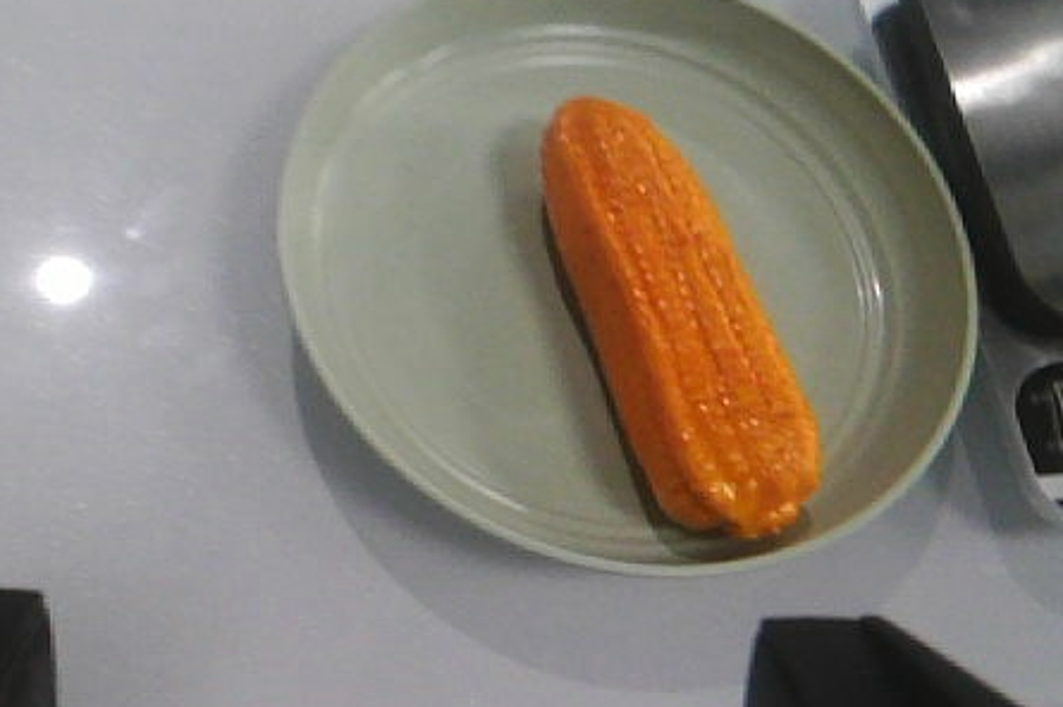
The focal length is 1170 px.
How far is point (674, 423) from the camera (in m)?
0.292
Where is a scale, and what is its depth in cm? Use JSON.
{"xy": [1025, 51], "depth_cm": 36.2}
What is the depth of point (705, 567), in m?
0.288
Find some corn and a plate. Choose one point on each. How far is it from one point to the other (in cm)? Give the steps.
Corn: pixel (713, 409), depth ≈ 29.2 cm
Plate: pixel (438, 330), depth ≈ 32.9 cm
Gap in the image plane ≈ 7.1 cm
Depth gap = 32.9 − 29.2 = 3.7 cm
Straight-line distance = √(gap in the image plane² + depth gap²) = √(7.1² + 3.7²) = 8.0 cm
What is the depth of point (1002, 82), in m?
0.355
